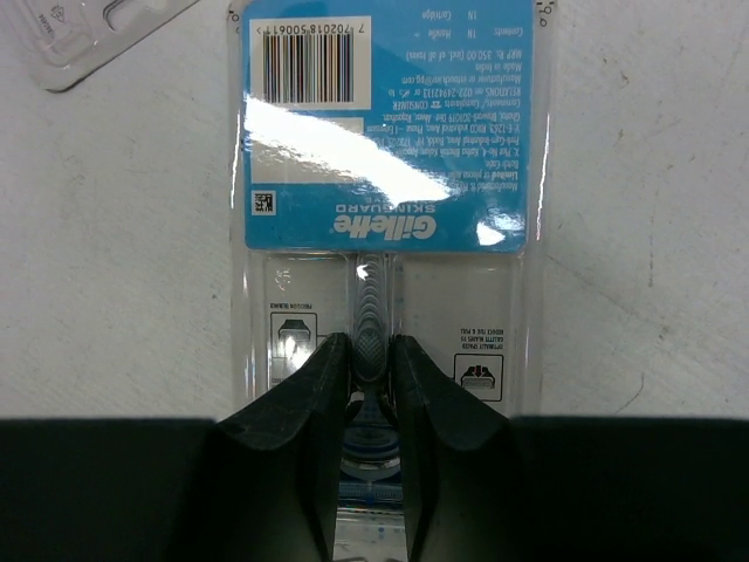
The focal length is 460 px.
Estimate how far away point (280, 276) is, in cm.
15.5
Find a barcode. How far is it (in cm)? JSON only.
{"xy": [308, 69], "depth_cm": 12.6}
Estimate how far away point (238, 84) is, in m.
0.15
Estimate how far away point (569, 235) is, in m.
0.15
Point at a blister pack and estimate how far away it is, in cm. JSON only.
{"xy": [68, 38], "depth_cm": 15.0}
